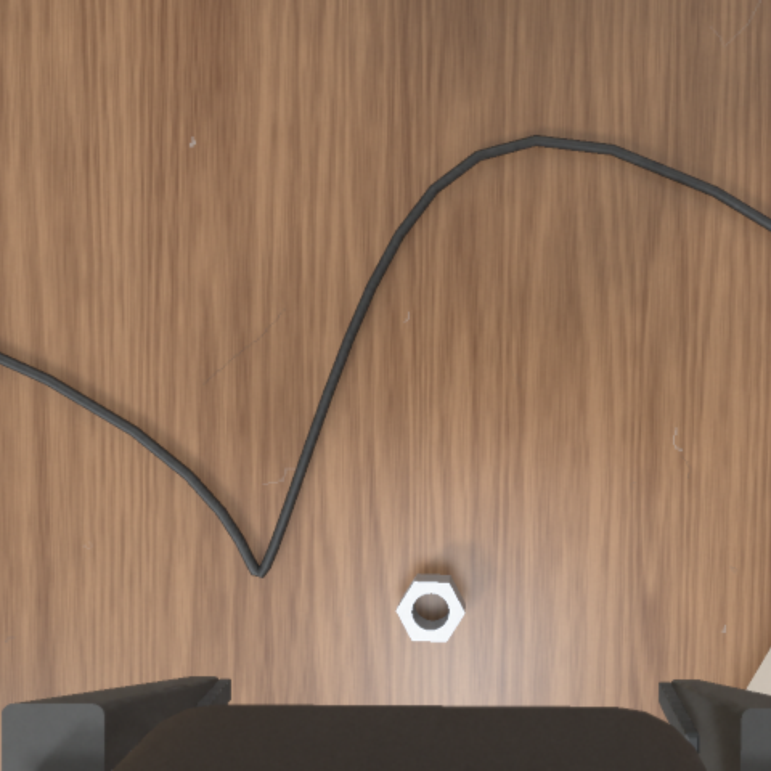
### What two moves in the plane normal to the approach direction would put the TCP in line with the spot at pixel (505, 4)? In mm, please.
Right: 12mm, up: 161mm

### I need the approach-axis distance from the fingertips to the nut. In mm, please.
69mm

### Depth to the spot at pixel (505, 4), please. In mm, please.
233mm

